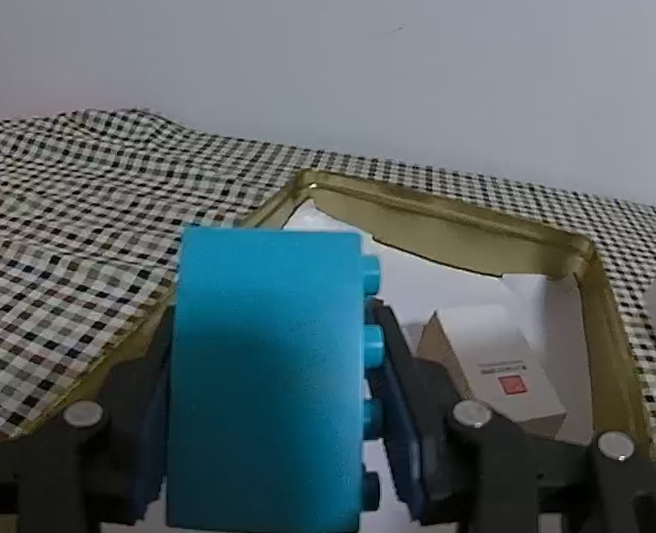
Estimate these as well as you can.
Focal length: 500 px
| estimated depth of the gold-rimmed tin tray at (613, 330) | 214 mm |
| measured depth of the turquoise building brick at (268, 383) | 93 mm |
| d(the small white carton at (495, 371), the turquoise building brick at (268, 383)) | 133 mm |
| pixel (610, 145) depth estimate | 451 mm |
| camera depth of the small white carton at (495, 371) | 196 mm |
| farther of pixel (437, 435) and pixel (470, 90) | pixel (470, 90) |
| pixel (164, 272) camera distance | 267 mm |
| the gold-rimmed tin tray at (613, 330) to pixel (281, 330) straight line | 190 mm |
